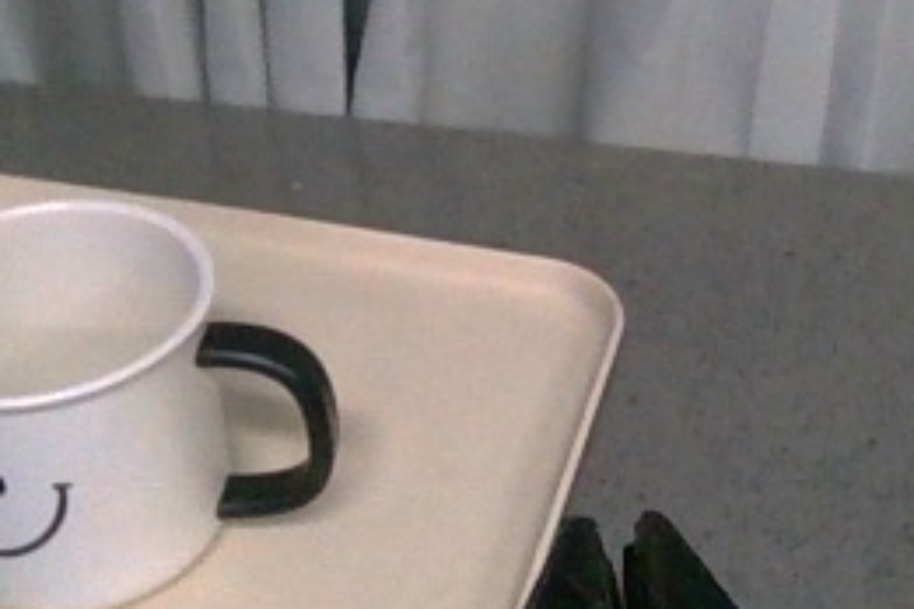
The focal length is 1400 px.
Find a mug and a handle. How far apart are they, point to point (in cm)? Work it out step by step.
Mug: pixel (40, 341), depth ~ 42.7 cm
Handle: pixel (243, 348), depth ~ 37.5 cm
Difference in the image plane ~ 7.2 cm
Depth difference = 42.7 - 37.5 = 5.2 cm
Distance = sqrt(difference in the image plane**2 + depth difference**2) = sqrt(7.2**2 + 5.2**2) = 8.9 cm
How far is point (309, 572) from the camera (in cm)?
41.2
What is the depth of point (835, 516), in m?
0.432
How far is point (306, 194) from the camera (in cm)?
60.2
